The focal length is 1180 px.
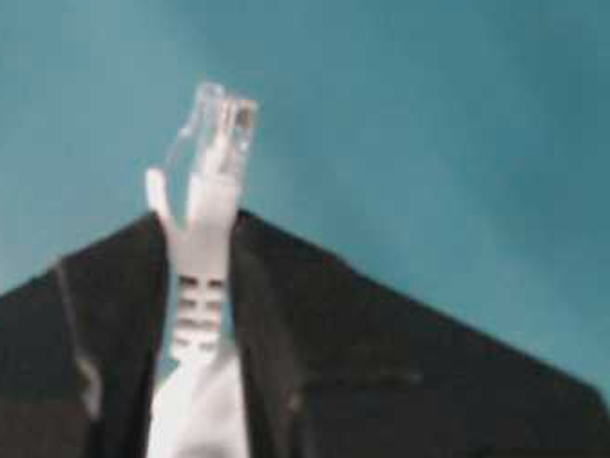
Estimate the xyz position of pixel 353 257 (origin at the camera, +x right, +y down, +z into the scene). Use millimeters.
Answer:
(10, 6, 234)

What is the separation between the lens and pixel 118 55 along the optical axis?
0.235 m

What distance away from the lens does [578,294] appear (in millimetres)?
233

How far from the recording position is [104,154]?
235mm

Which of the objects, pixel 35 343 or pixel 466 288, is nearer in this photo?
pixel 35 343

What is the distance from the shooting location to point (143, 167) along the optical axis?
234 millimetres

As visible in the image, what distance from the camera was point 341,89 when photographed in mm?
234

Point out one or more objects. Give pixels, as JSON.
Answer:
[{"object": "cable", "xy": [210, 178]}]

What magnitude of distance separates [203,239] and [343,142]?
0.081 metres

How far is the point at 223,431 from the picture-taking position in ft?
0.672

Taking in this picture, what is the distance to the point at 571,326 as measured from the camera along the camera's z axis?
9.20 inches

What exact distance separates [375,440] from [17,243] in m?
0.168

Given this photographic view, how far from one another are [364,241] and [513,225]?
1.13 inches

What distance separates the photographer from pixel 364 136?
9.20 inches

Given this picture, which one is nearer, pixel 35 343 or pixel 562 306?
pixel 35 343

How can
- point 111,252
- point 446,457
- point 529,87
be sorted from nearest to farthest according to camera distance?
point 446,457 → point 111,252 → point 529,87

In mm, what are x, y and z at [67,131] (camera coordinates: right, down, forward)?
(-48, -20, 235)
